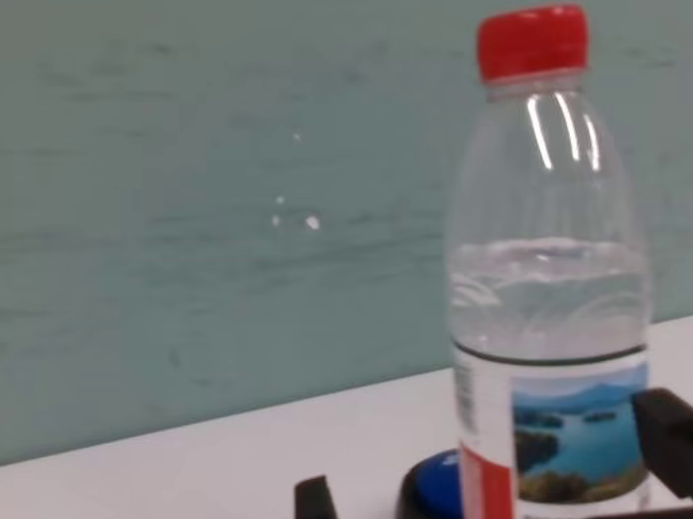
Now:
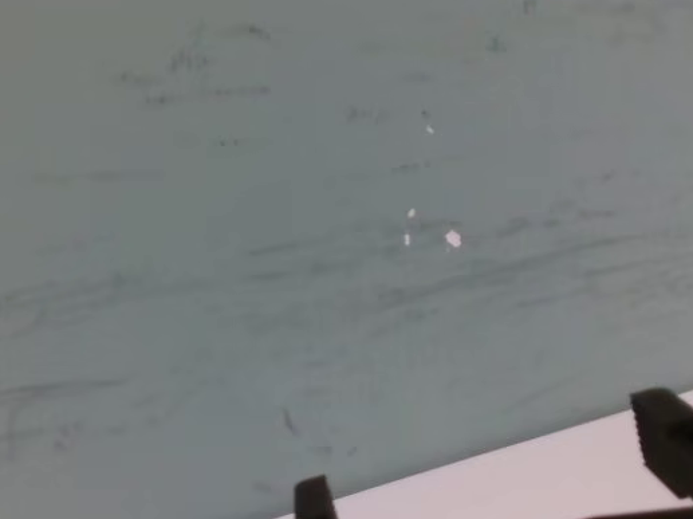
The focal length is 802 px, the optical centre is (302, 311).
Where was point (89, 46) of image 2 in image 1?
[30, 50]
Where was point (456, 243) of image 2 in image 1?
[315, 226]
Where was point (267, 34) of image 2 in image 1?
[172, 52]
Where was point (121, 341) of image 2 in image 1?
[41, 281]
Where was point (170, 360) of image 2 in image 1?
[80, 299]
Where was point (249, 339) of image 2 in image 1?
[145, 289]
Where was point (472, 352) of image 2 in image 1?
[325, 313]
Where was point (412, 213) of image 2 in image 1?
[280, 200]
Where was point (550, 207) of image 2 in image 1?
[391, 205]
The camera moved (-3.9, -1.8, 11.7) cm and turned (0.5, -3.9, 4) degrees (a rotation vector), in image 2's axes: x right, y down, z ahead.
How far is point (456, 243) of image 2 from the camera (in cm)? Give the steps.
Match in image 1: (315, 226)
Lens distortion: small
Corrected for the turn = (315, 226) rotated by (-0.5, 3.9, -4) degrees = (364, 230)
Parallax in x = 364 - 456 = -92 px
Pixels from centre = 364 - 302 = 62 px
Depth = (focal length × move right - pixels from centre × move ahead) / parallax = (802 × (-3.9) - 62 × 11.7) / (-92) = (-3127.8 - 725.4) / (-92) = -3853.2 / (-92) = 41.9 cm
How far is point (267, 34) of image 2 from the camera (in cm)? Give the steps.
Match in image 1: (172, 52)
Lens distortion: small
Corrected for the turn = (172, 52) rotated by (-0.5, 3.9, -4) degrees = (211, 70)
Parallax in x = 211 - 267 = -56 px
Pixels from centre = 211 - 302 = -91 px
Depth = (focal length × move right - pixels from centre × move ahead) / parallax = (802 × (-3.9) - (-91) × 11.7) / (-56) = (-3127.8 - (-1064.7)) / (-56) = -2063.1 / (-56) = 36.8 cm
